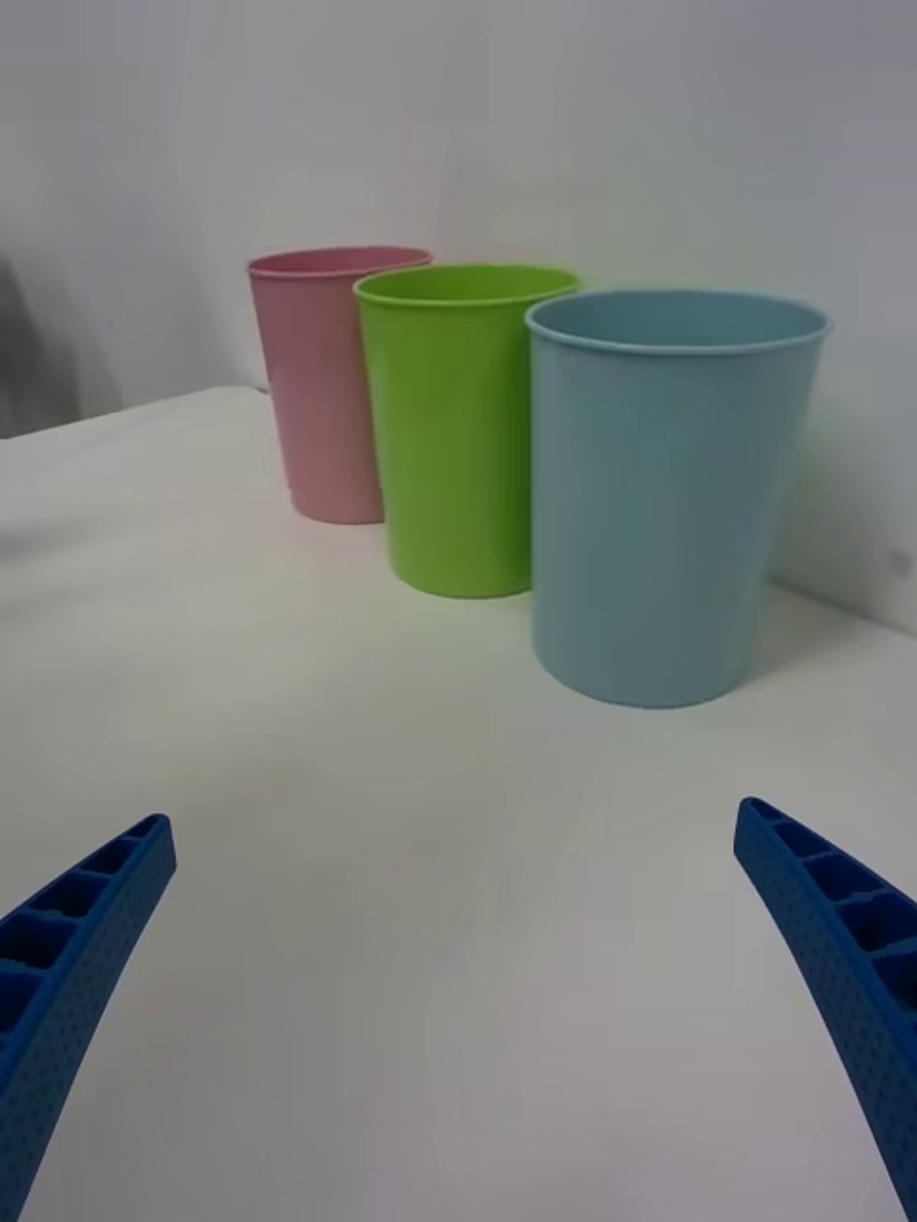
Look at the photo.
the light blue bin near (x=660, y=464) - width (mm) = 142
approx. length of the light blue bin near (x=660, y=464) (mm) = 265
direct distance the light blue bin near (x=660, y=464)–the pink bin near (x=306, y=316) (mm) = 358
